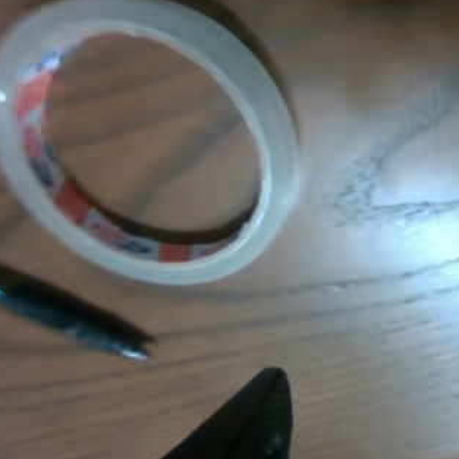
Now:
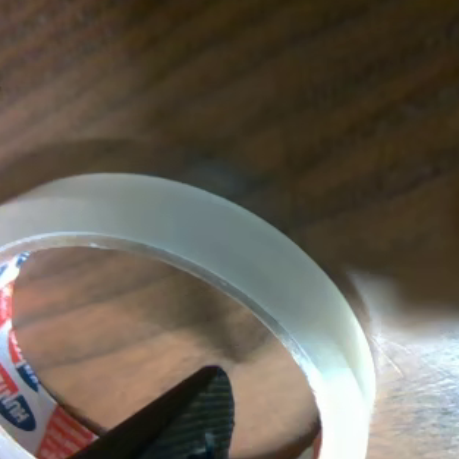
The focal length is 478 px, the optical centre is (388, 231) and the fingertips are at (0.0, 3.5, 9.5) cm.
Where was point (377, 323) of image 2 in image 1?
[305, 128]
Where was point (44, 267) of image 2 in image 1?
[77, 62]
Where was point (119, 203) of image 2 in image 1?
[149, 9]
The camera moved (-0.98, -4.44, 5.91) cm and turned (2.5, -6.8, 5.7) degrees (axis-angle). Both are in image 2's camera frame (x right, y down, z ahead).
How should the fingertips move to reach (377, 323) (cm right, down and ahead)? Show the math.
In image 1: (305, 128)
Lens distortion: small
Corrected for the turn = (305, 128) rotated by (-2.5, 6.8, -5.7) degrees = (354, 157)
Shift in y = 157 - 323 = -166 px
Pixels from centre = 157 - 231 = -74 px
Depth = (focal length * move down - pixels from centre * move ahead) / shift = (478 * (-4.44) - (-74) * 5.91) / (-166) = (-2122.32 - (-437.34)) / (-166) = -1684.98 / (-166) = 10.2 cm
Right of the camera = (x - centre x) * depth / focal length = (377 - 388) * 10.2 / 478 = -0.2 cm
Down from the camera = (y - centre y) * depth / focal length = (323 - 231) * 10.2 / 478 = 2.0 cm
Offset = (right, down, depth) - fingertips = (-0.2, 2.0, 10.2) - (0.0, 3.5, 9.5) = (-0.2, -1.5, 0.7) cm
Would the fingertips close on that exact spot? maybe
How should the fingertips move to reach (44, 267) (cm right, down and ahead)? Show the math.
In image 1: (77, 62)
Lens distortion: small
Corrected for the turn = (77, 62) rotated by (-2.5, 6.8, -5.7) degrees = (143, 122)
Shift in y = 122 - 267 = -145 px
Pixels from centre = 122 - 231 = -109 px
Depth = (focal length * move down - pixels from centre * move ahead) / shift = (478 * (-4.44) - (-109) * 5.91) / (-145) = (-2122.32 - (-644.19)) / (-145) = -1478.13 / (-145) = 10.2 cm
Right of the camera = (x - centre x) * depth / focal length = (44 - 388) * 10.2 / 478 = -7.3 cm
Down from the camera = (y - centre y) * depth / focal length = (267 - 231) * 10.2 / 478 = 0.8 cm
Offset = (right, down, depth) - fingertips = (-7.3, 0.8, 10.2) - (0.0, 3.5, 9.5) = (-7.3, -2.7, 0.7) cm
Would the fingertips close on that exact spot? no
